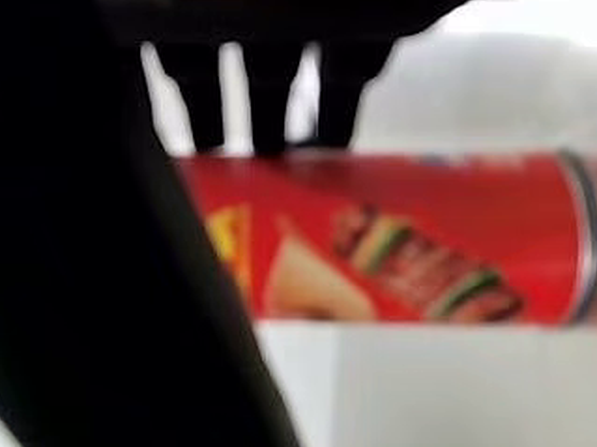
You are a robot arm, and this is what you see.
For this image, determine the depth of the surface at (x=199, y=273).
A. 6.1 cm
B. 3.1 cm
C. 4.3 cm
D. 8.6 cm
A.
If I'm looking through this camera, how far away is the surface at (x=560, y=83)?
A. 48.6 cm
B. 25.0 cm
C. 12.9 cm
B.
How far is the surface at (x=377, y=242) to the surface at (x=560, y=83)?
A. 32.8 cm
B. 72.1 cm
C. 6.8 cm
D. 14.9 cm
D.
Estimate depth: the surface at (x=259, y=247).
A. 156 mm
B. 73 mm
A.
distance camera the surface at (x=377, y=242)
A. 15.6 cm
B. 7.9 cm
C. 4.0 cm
A.
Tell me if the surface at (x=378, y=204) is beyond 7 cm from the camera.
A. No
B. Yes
B.
